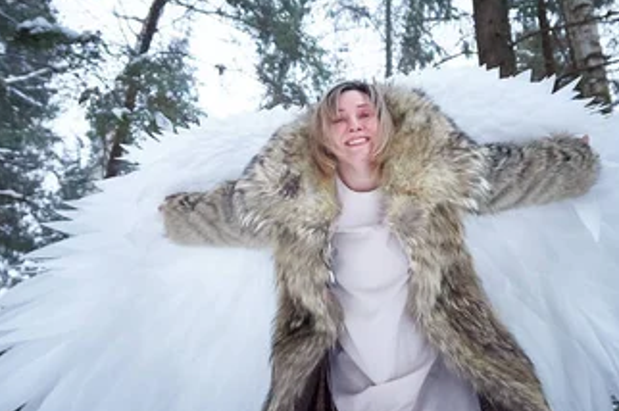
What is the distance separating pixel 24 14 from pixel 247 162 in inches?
286

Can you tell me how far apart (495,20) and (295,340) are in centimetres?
333

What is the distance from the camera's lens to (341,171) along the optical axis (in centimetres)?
279

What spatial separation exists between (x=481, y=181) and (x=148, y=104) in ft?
20.7

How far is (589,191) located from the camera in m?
2.45

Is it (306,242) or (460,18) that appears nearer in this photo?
(306,242)

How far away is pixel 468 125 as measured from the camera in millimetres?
2698

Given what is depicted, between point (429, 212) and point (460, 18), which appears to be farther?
point (460, 18)

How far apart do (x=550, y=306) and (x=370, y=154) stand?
1.34m

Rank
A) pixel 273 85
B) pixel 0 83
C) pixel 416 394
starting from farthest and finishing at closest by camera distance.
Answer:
pixel 273 85 > pixel 0 83 > pixel 416 394

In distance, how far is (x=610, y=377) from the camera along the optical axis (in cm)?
273

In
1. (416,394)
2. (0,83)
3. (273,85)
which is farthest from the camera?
(273,85)

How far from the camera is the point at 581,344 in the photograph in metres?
2.75

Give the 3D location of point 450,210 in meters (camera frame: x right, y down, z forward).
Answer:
(0.70, 0.02, 2.48)

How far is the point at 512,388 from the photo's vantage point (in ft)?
7.46

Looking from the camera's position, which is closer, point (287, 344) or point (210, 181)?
point (287, 344)

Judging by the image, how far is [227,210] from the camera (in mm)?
2894

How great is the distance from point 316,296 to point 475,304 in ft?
2.53

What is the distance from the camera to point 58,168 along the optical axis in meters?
15.5

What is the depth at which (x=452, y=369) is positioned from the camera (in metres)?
2.37

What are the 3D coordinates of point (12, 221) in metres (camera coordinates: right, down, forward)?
(-7.47, 0.40, 13.62)

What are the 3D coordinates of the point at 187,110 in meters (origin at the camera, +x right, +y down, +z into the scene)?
(-2.01, -1.60, 8.73)

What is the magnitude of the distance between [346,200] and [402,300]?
59 cm
